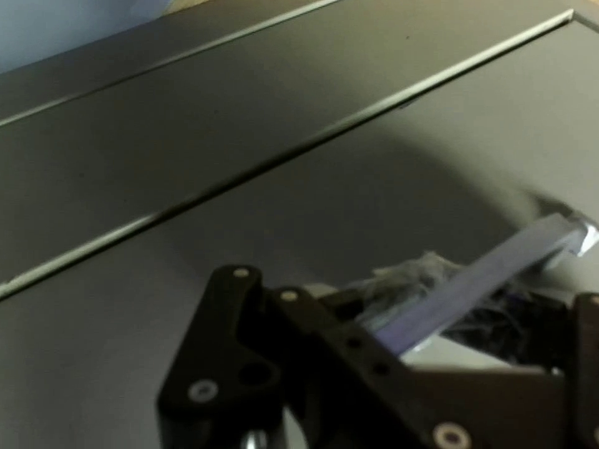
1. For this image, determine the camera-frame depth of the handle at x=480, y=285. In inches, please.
5.1 in from the camera.
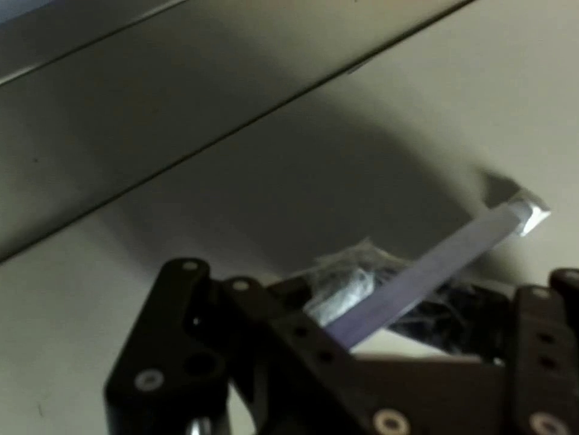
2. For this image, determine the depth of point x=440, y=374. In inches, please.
3.5 in from the camera.
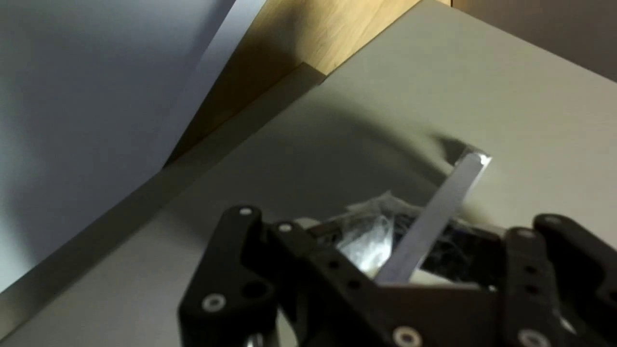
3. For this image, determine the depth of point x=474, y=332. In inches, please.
3.1 in from the camera.
